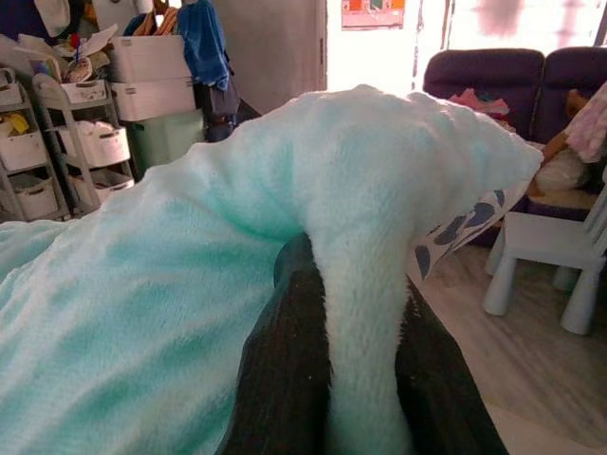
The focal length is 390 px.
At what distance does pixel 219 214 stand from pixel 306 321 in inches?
2.31

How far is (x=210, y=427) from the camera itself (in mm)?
77

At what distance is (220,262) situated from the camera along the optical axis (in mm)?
104

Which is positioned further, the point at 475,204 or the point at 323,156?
the point at 475,204

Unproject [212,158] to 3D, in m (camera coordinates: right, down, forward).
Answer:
(-0.028, -0.021, 0.123)

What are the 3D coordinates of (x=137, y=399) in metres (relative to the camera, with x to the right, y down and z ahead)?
(-0.034, 0.037, 0.080)

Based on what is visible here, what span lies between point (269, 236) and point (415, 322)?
2.15 inches

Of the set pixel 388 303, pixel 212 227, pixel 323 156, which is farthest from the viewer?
pixel 212 227

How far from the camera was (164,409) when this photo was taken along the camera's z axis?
7.8 cm

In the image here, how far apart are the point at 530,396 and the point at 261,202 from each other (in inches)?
47.30

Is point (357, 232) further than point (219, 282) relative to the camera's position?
No

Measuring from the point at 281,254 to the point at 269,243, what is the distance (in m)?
0.02

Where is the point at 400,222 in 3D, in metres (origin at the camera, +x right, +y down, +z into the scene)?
(0.018, 0.000, 0.069)

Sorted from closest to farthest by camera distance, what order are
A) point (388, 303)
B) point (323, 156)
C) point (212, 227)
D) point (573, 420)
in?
point (388, 303)
point (323, 156)
point (212, 227)
point (573, 420)

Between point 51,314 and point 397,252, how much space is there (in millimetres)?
89

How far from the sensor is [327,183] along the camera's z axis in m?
0.08

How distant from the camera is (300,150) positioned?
0.315 ft

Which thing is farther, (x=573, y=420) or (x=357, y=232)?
(x=573, y=420)

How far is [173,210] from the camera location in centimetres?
11.0

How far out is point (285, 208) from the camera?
0.328 ft

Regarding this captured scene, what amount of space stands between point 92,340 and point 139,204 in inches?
1.79

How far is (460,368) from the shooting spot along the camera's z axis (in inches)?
2.40

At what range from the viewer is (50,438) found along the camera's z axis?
8.0 cm
